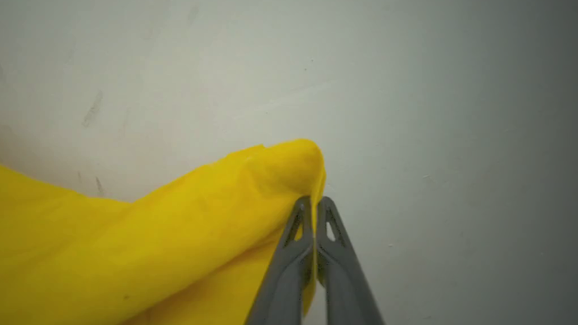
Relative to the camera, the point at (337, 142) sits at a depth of 17.6 cm.
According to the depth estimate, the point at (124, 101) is 17.9 cm from the camera.
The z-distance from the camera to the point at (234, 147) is 18.3 cm.
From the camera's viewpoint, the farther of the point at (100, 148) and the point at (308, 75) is the point at (100, 148).
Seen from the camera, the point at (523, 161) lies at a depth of 17.2 cm.
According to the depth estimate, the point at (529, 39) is 16.1 cm from the camera.
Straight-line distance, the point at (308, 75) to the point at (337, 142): 4.4 cm.
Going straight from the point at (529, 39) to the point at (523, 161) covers 7.9 cm.
